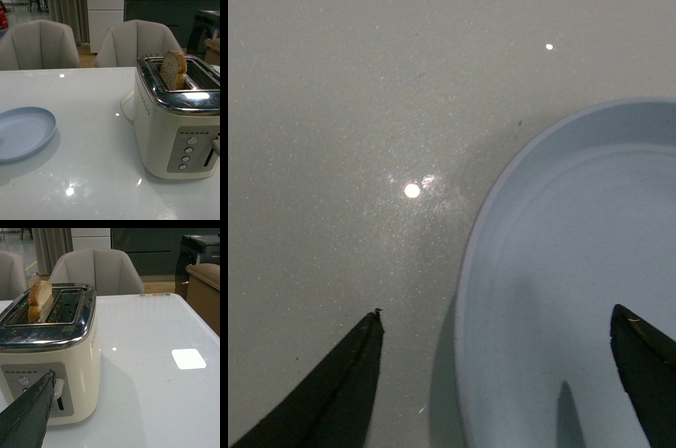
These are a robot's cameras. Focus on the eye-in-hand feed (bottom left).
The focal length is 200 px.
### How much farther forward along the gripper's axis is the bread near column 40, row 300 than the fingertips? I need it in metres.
Around 0.23 metres to go.

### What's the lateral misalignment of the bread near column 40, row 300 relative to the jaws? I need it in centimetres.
Roughly 13 centimetres left for the bread near column 40, row 300.

